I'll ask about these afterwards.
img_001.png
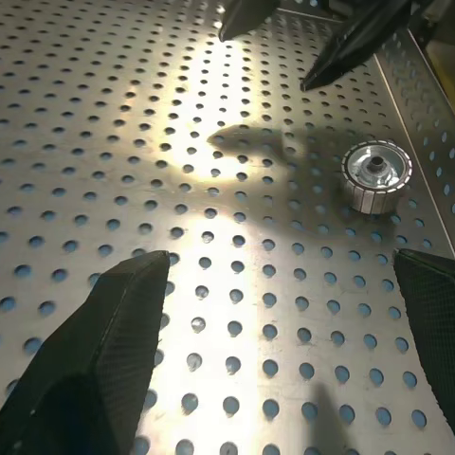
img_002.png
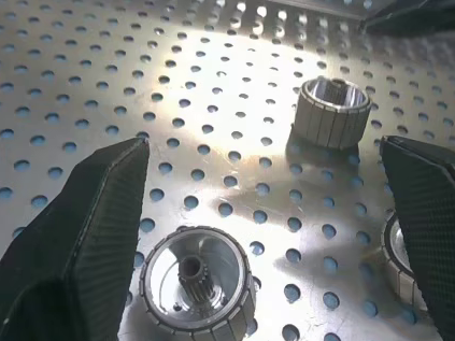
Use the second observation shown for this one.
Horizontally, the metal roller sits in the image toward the right.
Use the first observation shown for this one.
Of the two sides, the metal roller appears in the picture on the right.
